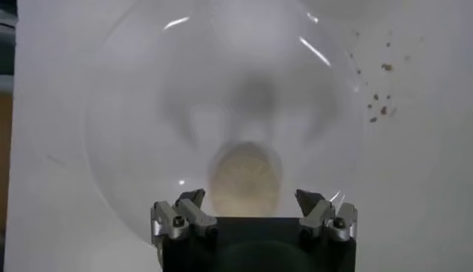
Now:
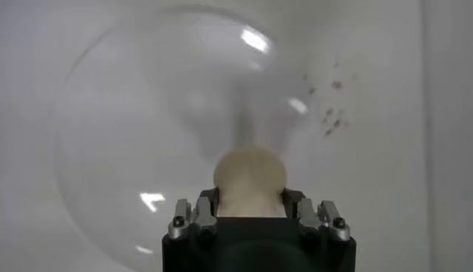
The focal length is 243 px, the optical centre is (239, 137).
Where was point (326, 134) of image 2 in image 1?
[370, 122]
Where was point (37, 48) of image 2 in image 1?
[71, 15]
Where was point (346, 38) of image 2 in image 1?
[401, 14]
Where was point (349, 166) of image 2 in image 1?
[394, 159]
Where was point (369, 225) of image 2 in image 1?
[413, 225]
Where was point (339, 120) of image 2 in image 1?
[387, 107]
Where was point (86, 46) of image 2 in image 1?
[120, 14]
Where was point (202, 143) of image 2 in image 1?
[235, 123]
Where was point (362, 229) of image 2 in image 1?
[404, 229]
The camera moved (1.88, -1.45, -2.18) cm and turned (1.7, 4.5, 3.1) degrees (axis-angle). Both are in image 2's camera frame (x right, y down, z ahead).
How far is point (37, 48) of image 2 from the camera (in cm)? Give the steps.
In image 1: (71, 15)
Lens distortion: small
Corrected for the turn = (71, 15) rotated by (-1.7, -4.5, -3.1) degrees = (37, 27)
Disparity in y = 27 - 48 = -21 px
Pixels from centre = 27 - 137 = -110 px
Depth = (focal length * move down - pixels from centre * move ahead) / disparity = (243 * (-1.45) - (-110) * (-2.18)) / (-21) = (-352.35 - 239.8) / (-21) = -592.15 / (-21) = 28.2 cm
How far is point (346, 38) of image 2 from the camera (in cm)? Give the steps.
In image 1: (401, 14)
Lens distortion: small
Corrected for the turn = (401, 14) rotated by (-1.7, -4.5, -3.1) degrees = (367, 21)
Disparity in x = 367 - 346 = 21 px
Pixels from centre = 367 - 239 = 128 px
Depth = (focal length * move right - pixels from centre * move ahead) / disparity = (243 * 1.88 - 128 * (-2.18)) / 21 = (456.84 - (-279.04)) / 21 = 735.88 / 21 = 35.0 cm
